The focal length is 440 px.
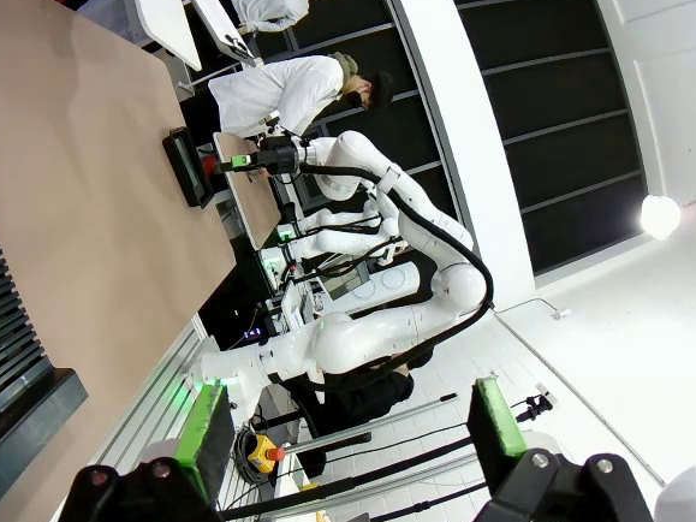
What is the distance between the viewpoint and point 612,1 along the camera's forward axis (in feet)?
13.536

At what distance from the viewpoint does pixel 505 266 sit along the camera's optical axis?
509.3cm

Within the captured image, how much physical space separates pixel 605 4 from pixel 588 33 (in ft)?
1.653

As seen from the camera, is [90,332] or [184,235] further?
[184,235]

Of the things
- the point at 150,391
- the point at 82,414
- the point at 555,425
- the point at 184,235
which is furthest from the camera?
the point at 555,425

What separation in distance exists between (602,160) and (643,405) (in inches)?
138.61

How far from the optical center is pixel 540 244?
5.293 m

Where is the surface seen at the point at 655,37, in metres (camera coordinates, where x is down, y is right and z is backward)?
(-2.627, 3.577, -3.694)

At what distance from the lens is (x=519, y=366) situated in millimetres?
4038

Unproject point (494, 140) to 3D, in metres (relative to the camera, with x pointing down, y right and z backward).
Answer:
(-1.392, 1.679, -4.688)

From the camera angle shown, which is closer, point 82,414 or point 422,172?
point 82,414

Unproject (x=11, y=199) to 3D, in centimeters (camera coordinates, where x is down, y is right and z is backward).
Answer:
(-6.4, -34.4, -34.8)

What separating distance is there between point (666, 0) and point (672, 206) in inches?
109.26

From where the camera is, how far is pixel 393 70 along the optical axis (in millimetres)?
4681

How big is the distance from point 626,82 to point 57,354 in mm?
6398

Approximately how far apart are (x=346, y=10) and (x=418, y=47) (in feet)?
3.148

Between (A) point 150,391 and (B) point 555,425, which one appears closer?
(A) point 150,391

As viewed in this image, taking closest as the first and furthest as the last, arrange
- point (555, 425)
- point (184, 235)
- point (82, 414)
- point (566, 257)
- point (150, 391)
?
point (82, 414)
point (150, 391)
point (184, 235)
point (555, 425)
point (566, 257)

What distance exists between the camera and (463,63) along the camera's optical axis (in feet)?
14.549

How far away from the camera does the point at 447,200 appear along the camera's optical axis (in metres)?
5.134

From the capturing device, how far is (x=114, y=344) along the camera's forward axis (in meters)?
0.474

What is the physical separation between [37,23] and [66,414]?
1.704ft

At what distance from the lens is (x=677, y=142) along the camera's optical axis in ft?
13.562
